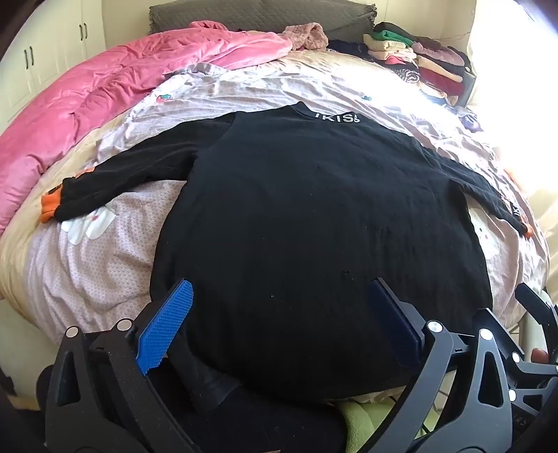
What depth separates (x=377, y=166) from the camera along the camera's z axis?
0.293m

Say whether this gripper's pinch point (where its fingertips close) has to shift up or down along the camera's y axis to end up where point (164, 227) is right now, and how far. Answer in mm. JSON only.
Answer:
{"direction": "up", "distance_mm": 30}

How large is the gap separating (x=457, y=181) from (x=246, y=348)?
0.384 meters

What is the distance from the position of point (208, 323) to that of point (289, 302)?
0.232 ft

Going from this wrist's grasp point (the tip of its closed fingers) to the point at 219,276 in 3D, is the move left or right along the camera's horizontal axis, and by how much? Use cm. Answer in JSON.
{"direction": "left", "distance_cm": 5.1}

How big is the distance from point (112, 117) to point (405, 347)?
31.15 inches

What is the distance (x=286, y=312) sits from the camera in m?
0.170

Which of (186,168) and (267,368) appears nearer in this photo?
(267,368)

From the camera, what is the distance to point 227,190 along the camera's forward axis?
0.230m

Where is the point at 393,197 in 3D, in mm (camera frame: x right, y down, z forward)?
(151, -32, 254)

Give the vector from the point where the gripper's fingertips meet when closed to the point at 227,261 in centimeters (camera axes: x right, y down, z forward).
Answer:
(-4.5, 0.0, 5.5)

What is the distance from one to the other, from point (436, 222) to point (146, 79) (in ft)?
2.909

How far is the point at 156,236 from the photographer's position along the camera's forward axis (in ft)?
0.640

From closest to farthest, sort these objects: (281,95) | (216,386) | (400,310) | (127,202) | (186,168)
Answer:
(400,310) → (216,386) → (127,202) → (186,168) → (281,95)

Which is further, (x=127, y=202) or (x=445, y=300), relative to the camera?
(x=127, y=202)

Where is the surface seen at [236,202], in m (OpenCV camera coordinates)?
(-0.044, -0.020, 0.222)

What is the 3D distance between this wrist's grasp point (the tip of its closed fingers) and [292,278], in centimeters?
6.0

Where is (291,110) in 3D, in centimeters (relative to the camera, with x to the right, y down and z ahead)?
(2.3, -20.9, 36.3)

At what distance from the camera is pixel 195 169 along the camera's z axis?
236 millimetres

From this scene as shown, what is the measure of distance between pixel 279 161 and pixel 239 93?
1.005 feet

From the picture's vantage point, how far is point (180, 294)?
0.097m

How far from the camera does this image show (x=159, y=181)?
0.248 meters

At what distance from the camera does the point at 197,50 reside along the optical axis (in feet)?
1.956

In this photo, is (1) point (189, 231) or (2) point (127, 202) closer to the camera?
(1) point (189, 231)

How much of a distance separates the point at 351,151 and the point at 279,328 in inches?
10.65

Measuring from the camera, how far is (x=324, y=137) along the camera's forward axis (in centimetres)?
32.6

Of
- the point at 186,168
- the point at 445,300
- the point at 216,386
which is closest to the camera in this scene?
the point at 216,386
